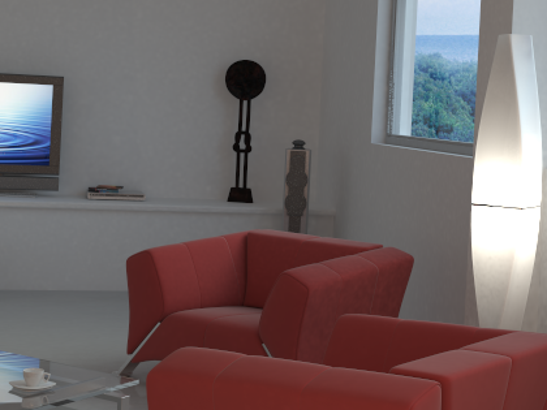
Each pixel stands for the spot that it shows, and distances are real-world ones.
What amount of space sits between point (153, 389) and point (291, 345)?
6.03 feet

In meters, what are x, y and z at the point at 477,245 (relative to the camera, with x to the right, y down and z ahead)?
(0.86, 0.17, 4.88)

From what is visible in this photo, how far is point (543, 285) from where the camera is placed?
531 cm

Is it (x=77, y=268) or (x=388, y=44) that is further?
(x=77, y=268)

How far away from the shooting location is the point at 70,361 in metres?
6.34

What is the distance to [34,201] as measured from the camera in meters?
8.47

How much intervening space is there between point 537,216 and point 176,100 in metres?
4.81

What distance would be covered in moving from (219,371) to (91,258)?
540cm

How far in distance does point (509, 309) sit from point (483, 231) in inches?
13.6

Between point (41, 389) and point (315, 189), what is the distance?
5.24 meters

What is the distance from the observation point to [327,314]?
17.6ft

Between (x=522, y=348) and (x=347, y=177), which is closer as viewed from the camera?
(x=522, y=348)

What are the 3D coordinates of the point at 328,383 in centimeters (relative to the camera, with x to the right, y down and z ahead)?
(15, 47, 312)

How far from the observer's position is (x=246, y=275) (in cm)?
626

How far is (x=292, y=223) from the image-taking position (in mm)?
8568

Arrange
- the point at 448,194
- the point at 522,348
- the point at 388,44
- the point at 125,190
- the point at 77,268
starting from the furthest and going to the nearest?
the point at 125,190 → the point at 77,268 → the point at 388,44 → the point at 448,194 → the point at 522,348

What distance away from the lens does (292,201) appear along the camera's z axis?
8.54 meters

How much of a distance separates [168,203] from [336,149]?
4.45 feet

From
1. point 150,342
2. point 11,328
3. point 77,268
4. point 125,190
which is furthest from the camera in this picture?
point 125,190

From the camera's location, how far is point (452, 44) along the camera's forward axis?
6.87 metres

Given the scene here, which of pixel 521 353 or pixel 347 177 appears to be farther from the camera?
pixel 347 177

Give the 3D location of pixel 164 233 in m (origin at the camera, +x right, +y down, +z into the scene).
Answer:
(-0.81, 0.21, 8.71)

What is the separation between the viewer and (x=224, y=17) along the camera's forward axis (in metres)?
9.24
